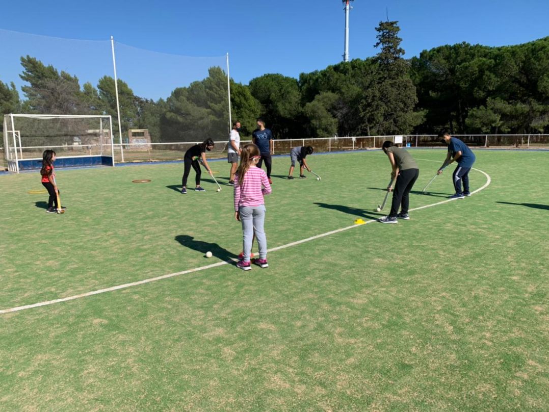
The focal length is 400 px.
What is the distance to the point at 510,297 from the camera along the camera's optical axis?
15.0ft

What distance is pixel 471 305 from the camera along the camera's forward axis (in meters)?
4.39

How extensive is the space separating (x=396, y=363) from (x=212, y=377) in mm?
1525

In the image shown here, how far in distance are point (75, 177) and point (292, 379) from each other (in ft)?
57.3

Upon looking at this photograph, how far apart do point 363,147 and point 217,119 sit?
15.2 meters

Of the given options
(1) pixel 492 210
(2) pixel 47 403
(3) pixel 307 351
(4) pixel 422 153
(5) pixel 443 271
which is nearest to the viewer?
(2) pixel 47 403

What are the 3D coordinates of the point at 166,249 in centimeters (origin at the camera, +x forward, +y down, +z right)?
(663, 73, -180)

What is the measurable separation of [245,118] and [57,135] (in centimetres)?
3575

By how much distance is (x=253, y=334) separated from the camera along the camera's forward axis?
384 cm

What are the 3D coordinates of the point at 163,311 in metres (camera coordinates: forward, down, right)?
(4.34, 1.16, -1.22)

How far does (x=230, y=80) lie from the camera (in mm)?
54879

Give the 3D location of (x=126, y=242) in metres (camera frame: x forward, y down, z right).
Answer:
(7.05, 0.66, -2.64)

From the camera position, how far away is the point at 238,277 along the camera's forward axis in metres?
5.35

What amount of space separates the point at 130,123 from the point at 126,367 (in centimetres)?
3105

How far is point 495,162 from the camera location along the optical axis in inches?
866

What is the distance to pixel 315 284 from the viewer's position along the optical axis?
5.06m

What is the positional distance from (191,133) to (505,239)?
89.8ft

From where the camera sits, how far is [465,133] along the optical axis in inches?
2022

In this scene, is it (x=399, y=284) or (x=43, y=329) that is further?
(x=399, y=284)

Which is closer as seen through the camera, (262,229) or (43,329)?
(43,329)

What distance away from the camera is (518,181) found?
1432cm

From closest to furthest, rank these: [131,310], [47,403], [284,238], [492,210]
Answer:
1. [47,403]
2. [131,310]
3. [284,238]
4. [492,210]

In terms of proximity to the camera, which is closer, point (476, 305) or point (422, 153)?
point (476, 305)
